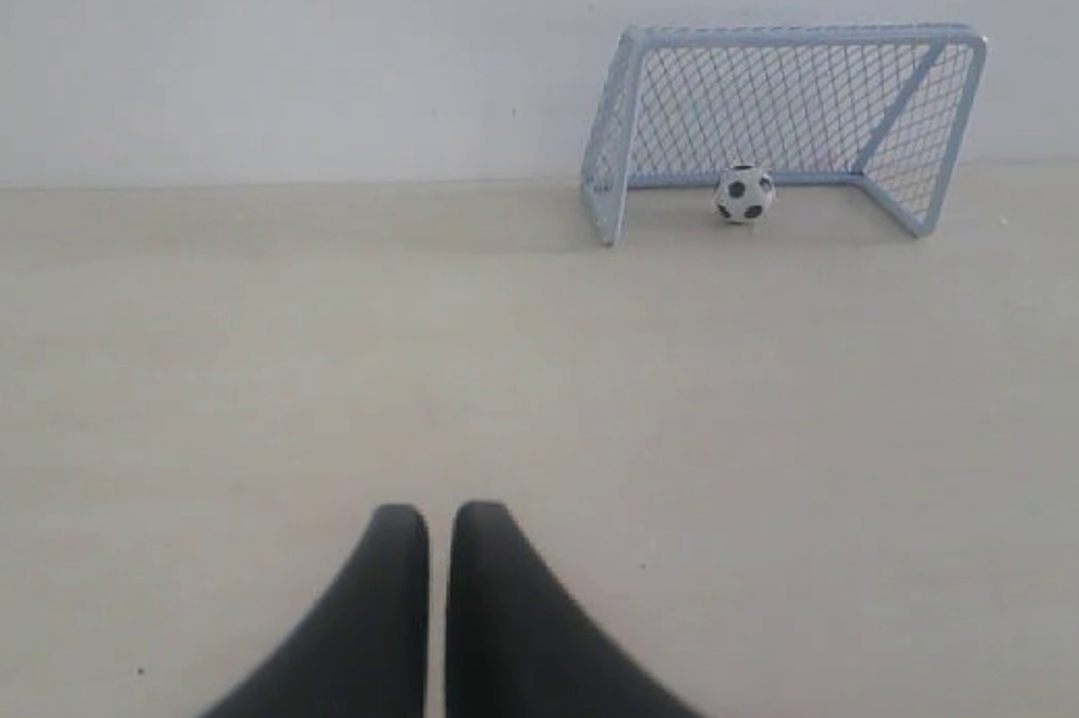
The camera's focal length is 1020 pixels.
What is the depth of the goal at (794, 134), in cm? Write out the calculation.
Real span ≈ 22.7 cm
Edge pixels: (587, 137), (965, 132)
Apparent span = √((965 − 587)² + (137 − 132)²) = 378 px
Distance = focal length × real span ÷ apparent span = 1020 × 22.7 ÷ 378 = 61.3 cm
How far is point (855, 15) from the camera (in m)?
0.680
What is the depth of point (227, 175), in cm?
69.4
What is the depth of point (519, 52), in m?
0.667
